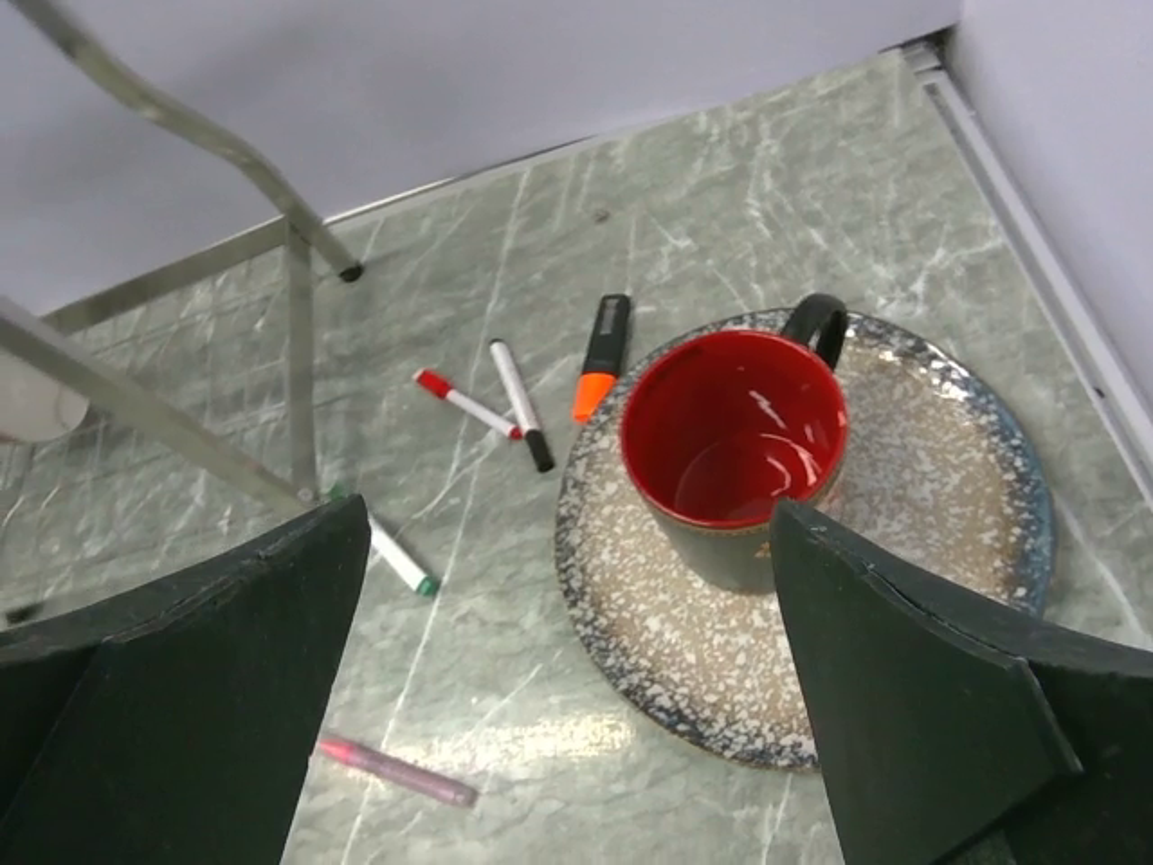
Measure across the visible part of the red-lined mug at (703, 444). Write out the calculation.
Actual span ≈ 10.2 cm
Edges: (622, 446), (847, 442)
Apparent span = √((847 − 622)² + (446 − 442)²) = 225 px
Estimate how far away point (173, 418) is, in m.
0.372
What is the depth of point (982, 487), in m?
0.383
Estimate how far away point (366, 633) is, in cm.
47.1
